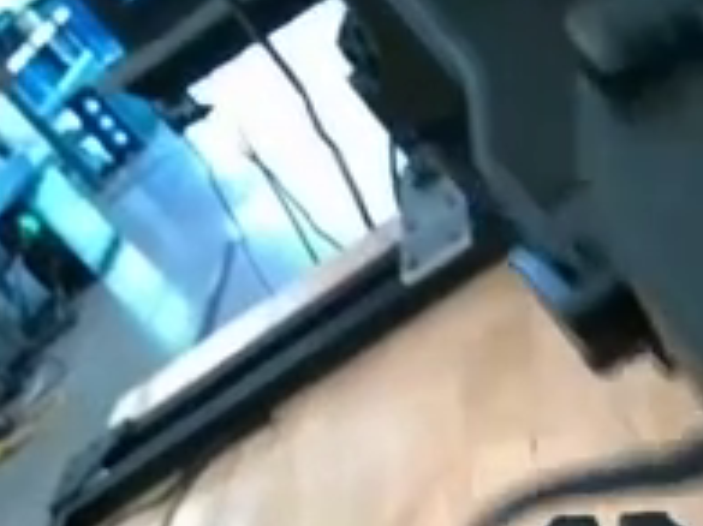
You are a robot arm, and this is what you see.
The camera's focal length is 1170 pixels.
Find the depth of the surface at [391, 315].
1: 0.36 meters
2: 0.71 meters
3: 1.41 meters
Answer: 2
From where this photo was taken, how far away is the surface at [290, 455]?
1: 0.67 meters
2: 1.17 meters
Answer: 1
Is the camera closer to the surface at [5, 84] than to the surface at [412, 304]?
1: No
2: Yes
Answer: 1
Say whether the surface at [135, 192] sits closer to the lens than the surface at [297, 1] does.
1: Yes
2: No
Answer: 2
